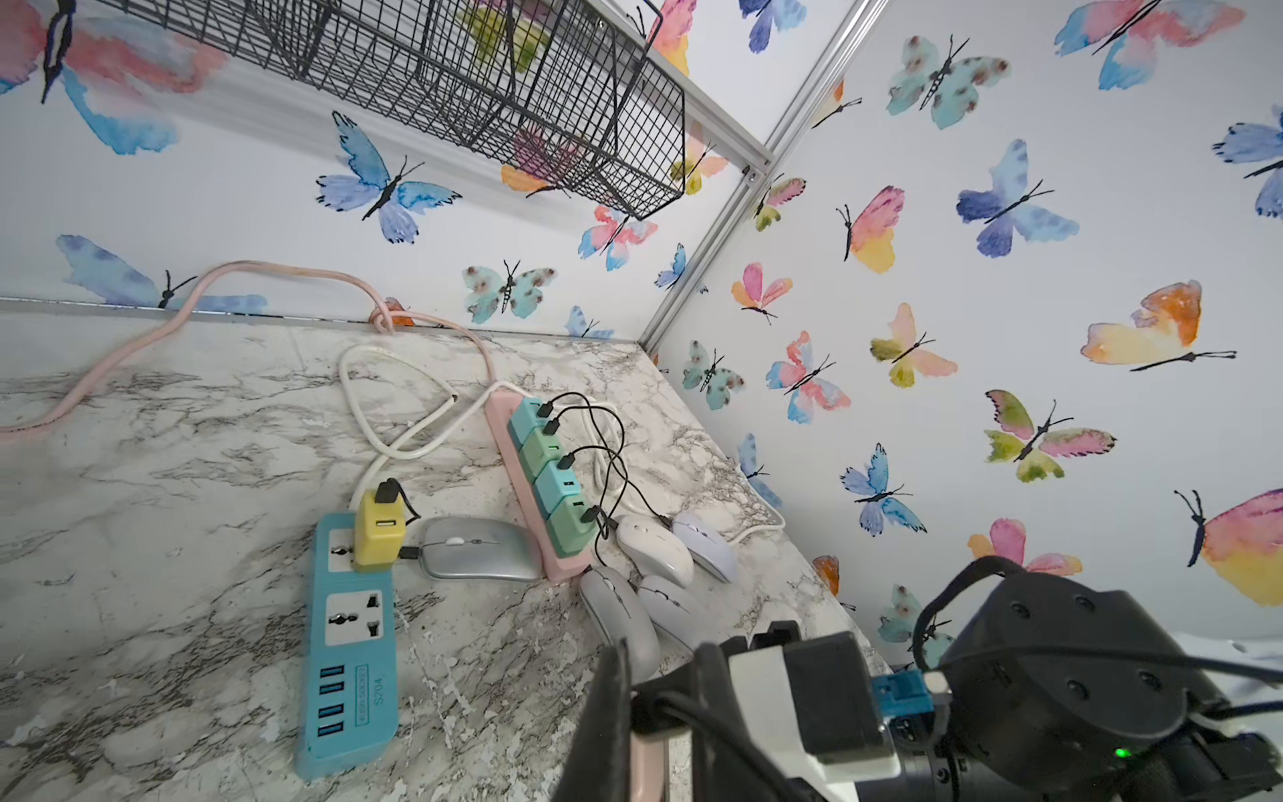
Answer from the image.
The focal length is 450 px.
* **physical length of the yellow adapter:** 6 cm
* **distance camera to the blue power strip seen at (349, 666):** 29 cm
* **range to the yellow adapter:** 32 cm
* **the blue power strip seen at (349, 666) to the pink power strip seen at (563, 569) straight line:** 19 cm
